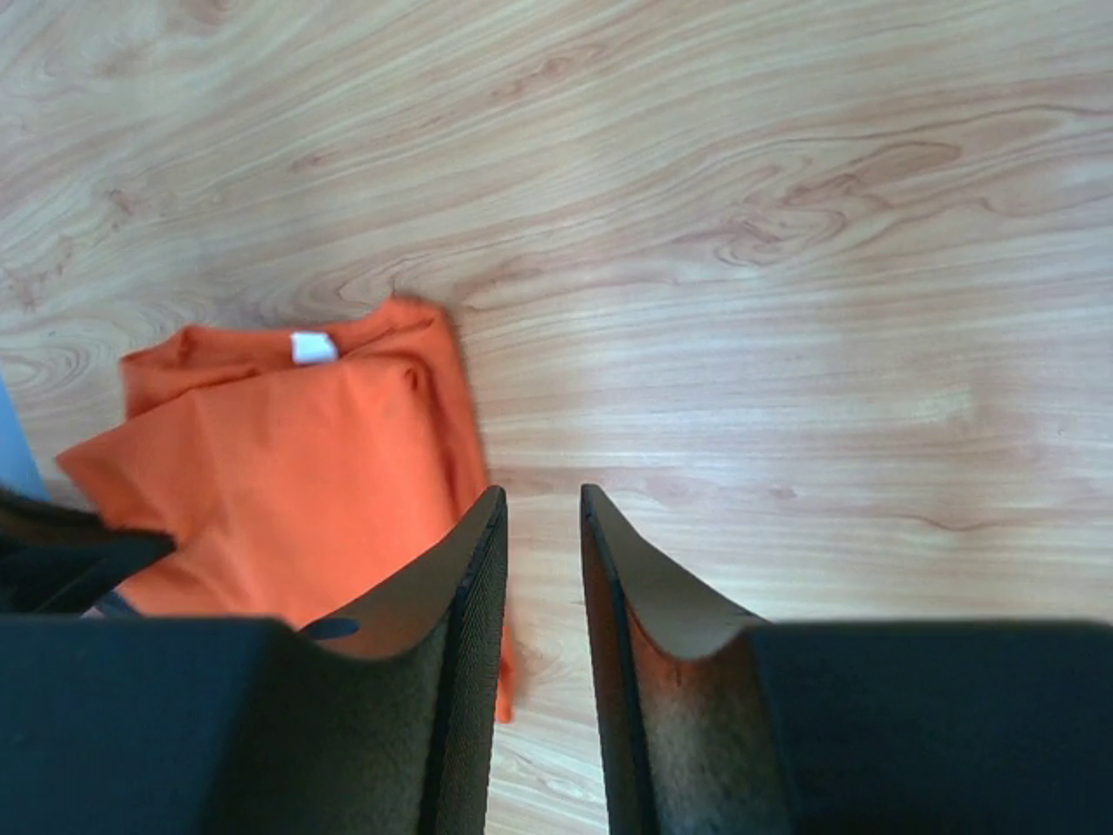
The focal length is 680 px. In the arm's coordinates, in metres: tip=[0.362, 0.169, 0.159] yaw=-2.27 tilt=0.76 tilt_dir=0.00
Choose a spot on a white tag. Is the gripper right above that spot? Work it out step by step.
White tag: pixel (315, 348)
Where the gripper would land: (733, 372)
Offset right in the image ≈ -0.217 m
Offset up in the image ≈ -0.011 m (as if seen from straight overhead; perspective puts the point's pixel above the landing spot)
Image right, in the arm's axes = (cos(yaw), sin(yaw)) = (cos(-2.27), sin(-2.27)) = (-0.644, -0.765)
Image up, in the arm's axes = (-sin(yaw), cos(yaw)) = (0.765, -0.644)
Move = offset right × image right + offset up × image up = -0.217 × (-0.644, -0.765) + (-0.011) × (0.765, -0.644) = (0.131, 0.173) m
New position = tip + move = (0.362, 0.169) + (0.131, 0.173) = (0.493, 0.342) m
Distance to move = √(0.131² + 0.173²) = 0.217 m
Lined up (within 0.02 m)? 0.217 ≥ 0.02, so no
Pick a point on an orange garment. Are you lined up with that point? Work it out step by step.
Orange garment: pixel (299, 482)
Where the gripper would land: (733, 372)
Offset right in the image ≈ -0.219 m
Offset up in the image ≈ -0.082 m
Image right, in the arm's axes = (cos(yaw), sin(yaw)) = (cos(-2.27), sin(-2.27)) = (-0.644, -0.765)
Image up, in the arm's axes = (-sin(yaw), cos(yaw)) = (0.765, -0.644)
Move = offset right × image right + offset up × image up = -0.219 × (-0.644, -0.765) + (-0.082) × (0.765, -0.644) = (0.078, 0.220) m
New position = tip + move = (0.362, 0.169) + (0.078, 0.220) = (0.440, 0.389) m
Distance to move = √(0.078² + 0.220²) = 0.233 m
Lined up (within 0.02 m)? 0.233 ≥ 0.02, so no
